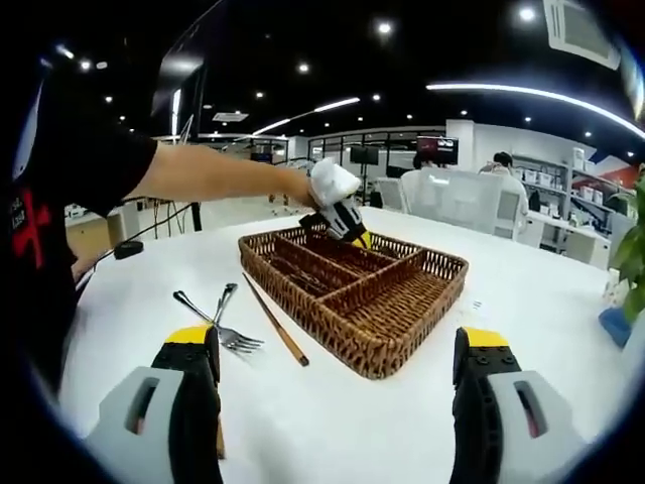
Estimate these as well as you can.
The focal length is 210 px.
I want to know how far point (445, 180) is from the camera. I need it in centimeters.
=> 91.3 cm
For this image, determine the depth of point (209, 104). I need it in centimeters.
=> 374.7 cm
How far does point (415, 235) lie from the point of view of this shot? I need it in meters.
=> 0.655 m
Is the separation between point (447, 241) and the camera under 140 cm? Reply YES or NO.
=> YES
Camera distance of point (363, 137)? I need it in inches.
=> 211.1 in
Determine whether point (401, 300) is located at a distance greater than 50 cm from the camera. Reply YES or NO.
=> NO
